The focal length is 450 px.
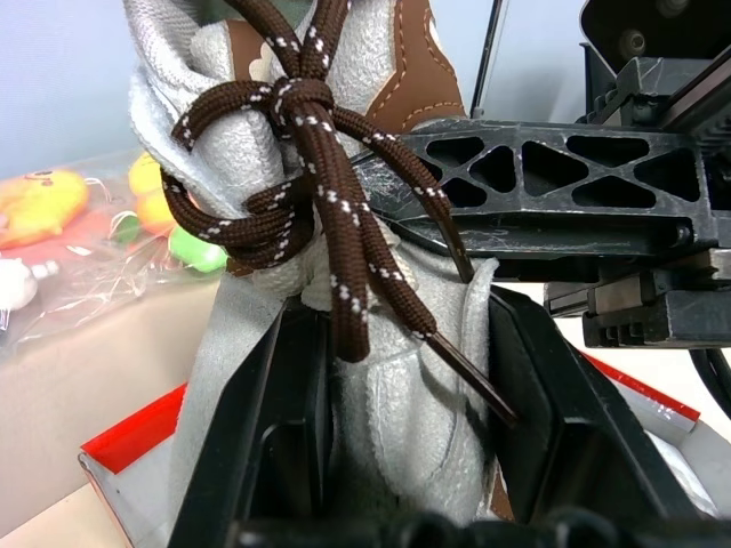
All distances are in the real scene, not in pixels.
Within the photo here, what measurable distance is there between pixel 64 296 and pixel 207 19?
1.062ft

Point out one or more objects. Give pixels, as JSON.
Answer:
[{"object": "knotted dark brown laces", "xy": [323, 174]}]

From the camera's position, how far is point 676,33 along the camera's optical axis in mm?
121

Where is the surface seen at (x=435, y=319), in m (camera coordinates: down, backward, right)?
(0.008, -0.081, 0.013)

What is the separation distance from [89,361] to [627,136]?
335 mm

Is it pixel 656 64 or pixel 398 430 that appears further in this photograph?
pixel 656 64

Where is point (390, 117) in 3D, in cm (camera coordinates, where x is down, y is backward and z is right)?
(-3.3, -9.2, 0.5)

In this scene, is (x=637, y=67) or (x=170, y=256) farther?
(x=170, y=256)

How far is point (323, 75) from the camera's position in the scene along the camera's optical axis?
0.07 meters

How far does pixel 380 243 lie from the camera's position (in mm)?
70

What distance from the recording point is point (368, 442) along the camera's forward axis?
7.2 centimetres

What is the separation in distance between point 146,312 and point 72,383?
0.08 metres

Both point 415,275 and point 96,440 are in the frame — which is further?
point 96,440

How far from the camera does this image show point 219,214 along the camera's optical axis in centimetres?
7.3

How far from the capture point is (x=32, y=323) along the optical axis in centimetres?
31.0

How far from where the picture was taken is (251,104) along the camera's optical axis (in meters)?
0.07

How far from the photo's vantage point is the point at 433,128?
91 millimetres
